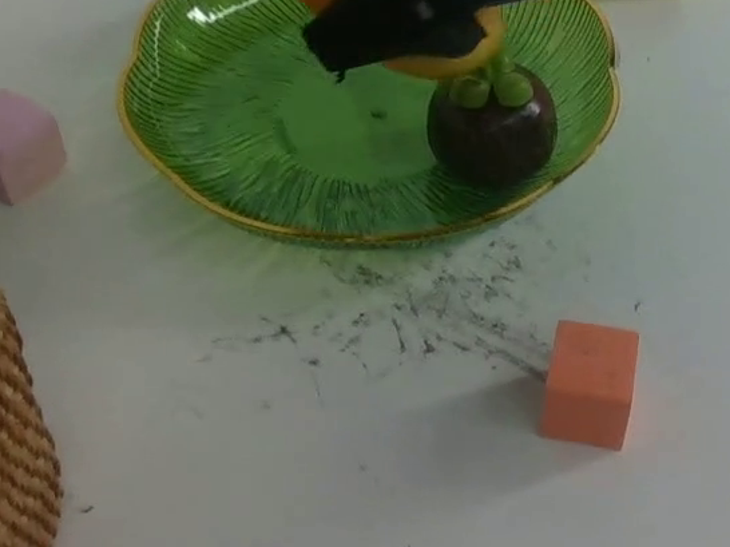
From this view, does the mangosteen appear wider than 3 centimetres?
yes
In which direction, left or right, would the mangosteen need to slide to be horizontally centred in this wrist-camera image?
left
